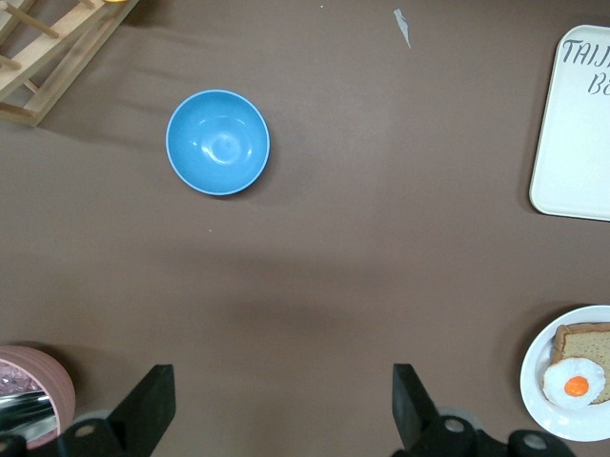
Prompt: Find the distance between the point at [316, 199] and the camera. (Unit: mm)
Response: 541 millimetres.

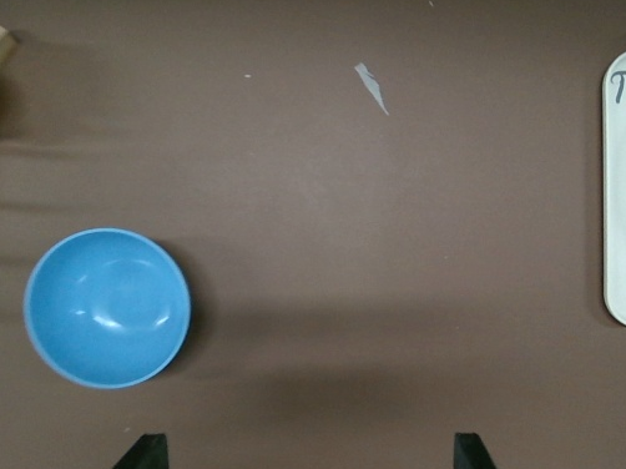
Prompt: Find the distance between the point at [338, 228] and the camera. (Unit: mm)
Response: 455 millimetres.

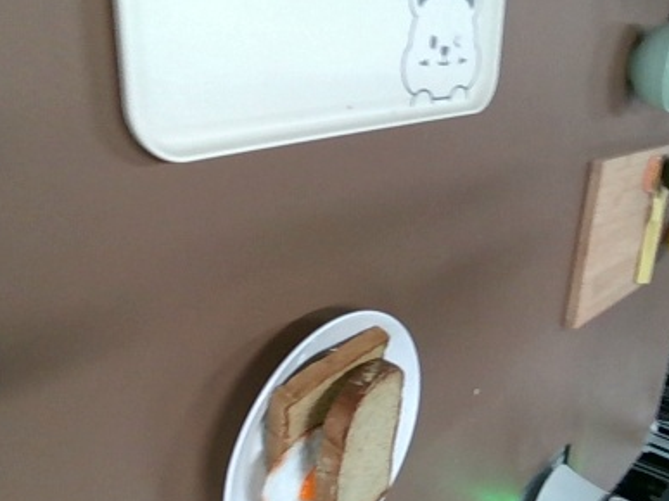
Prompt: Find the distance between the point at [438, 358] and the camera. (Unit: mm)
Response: 679 millimetres.

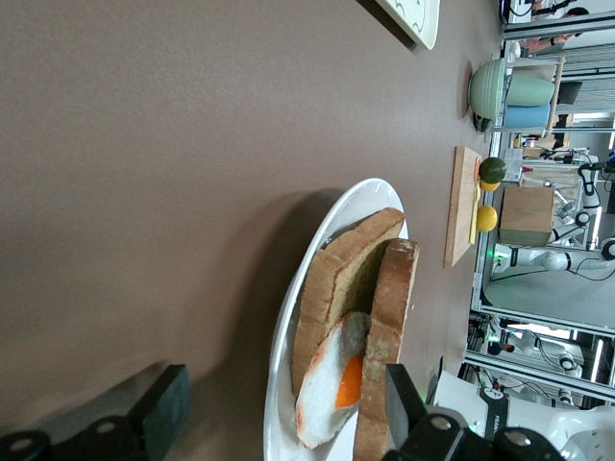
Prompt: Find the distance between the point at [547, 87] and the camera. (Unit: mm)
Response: 951 millimetres.

